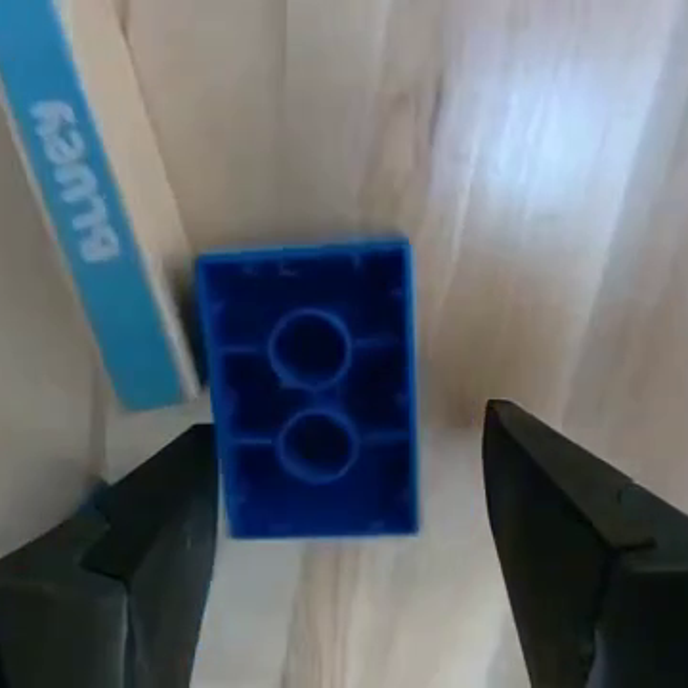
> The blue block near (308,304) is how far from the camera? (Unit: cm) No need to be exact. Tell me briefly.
Along the camera's viewing axis, the blue block near (308,304) is 10 cm out.
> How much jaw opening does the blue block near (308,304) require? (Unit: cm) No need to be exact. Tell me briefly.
In reality, the blue block near (308,304) is 3 cm wide.
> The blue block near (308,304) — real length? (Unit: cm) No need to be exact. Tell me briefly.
The longest visible dimension of the blue block near (308,304) is 5 cm.
